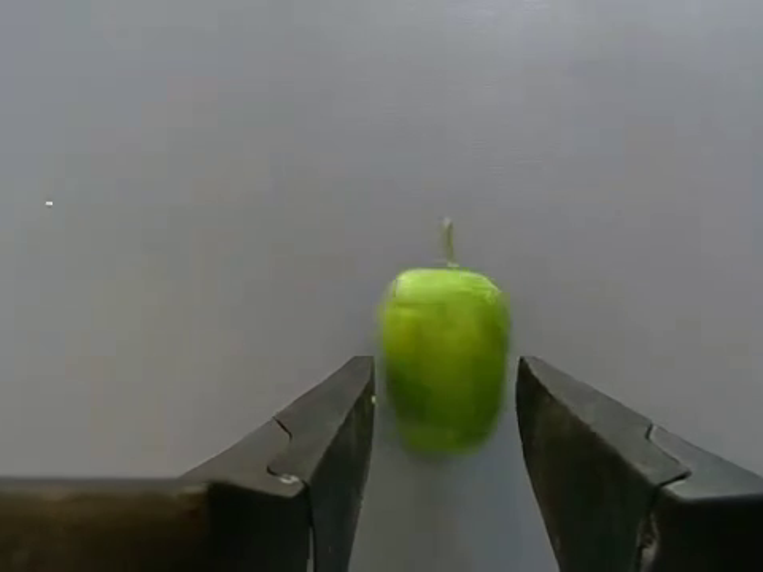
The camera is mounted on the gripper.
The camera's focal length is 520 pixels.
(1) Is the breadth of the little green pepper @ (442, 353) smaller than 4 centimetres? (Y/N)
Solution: Y
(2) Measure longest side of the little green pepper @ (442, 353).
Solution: 5.9 centimetres
